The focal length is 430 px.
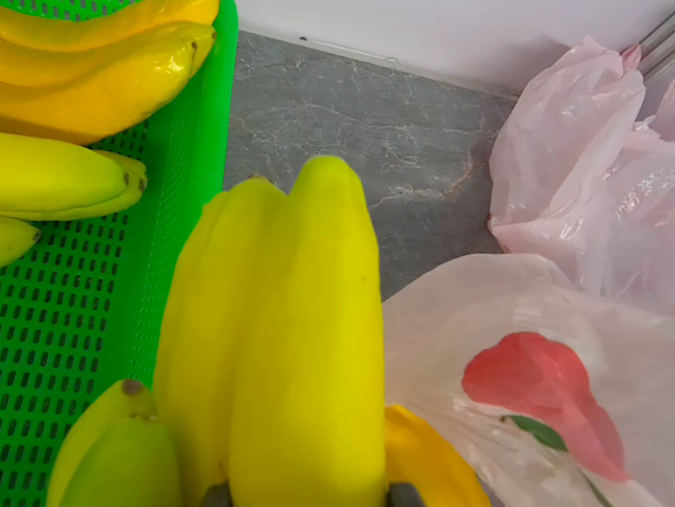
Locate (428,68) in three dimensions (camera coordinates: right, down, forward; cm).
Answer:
(10.6, -20.5, 53.5)

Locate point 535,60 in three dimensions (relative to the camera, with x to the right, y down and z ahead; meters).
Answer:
(0.244, -0.225, 0.574)

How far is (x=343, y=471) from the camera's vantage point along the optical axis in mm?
72

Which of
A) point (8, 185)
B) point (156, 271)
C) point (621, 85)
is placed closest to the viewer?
point (8, 185)

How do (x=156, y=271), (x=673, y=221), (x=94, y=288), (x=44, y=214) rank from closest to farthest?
(x=44, y=214) < (x=156, y=271) < (x=94, y=288) < (x=673, y=221)

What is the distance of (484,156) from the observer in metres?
0.503

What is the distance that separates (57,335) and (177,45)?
0.552 ft

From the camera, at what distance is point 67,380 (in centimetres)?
23.5

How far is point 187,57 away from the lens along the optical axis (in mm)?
226

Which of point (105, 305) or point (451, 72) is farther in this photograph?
point (451, 72)

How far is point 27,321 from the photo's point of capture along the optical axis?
0.235 metres

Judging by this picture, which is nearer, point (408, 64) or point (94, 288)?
point (94, 288)

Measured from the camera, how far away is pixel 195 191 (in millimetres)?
216

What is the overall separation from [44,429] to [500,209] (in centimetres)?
39.3

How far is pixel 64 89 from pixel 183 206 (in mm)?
97

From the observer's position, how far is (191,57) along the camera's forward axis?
0.750ft

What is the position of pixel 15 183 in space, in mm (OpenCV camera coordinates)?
(-143, -29, 181)

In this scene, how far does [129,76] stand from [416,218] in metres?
0.272

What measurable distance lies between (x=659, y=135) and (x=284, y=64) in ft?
1.374

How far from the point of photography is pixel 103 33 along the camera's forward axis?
0.882 feet

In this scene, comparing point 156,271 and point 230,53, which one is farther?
point 230,53

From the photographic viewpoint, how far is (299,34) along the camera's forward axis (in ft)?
1.524

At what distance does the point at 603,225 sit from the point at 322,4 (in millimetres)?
330
